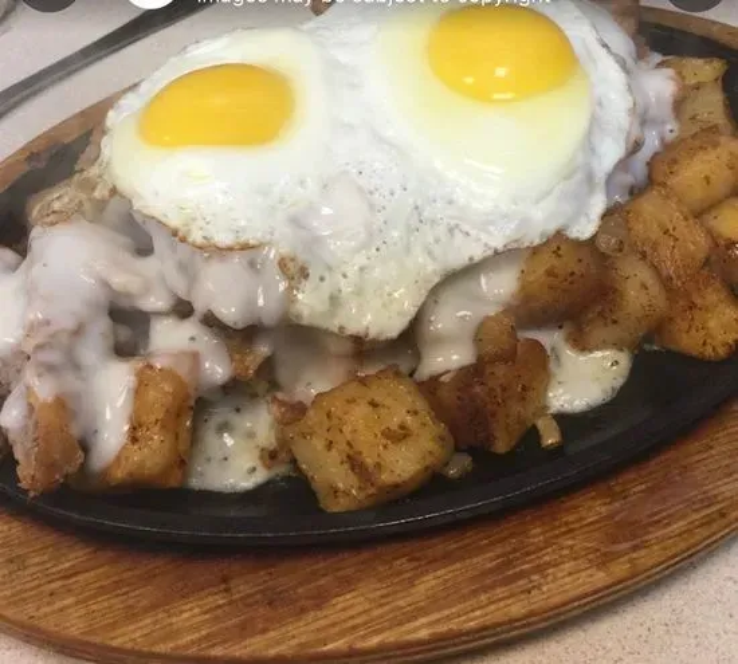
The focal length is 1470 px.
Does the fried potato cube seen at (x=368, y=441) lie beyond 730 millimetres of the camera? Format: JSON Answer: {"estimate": false}
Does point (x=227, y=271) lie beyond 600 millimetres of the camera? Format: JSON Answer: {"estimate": false}
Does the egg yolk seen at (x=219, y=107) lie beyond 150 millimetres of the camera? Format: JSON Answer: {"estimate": true}
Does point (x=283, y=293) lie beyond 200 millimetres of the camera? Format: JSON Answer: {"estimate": true}
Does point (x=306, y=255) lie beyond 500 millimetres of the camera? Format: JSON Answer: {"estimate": false}
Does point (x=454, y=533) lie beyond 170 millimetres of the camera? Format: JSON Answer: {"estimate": true}
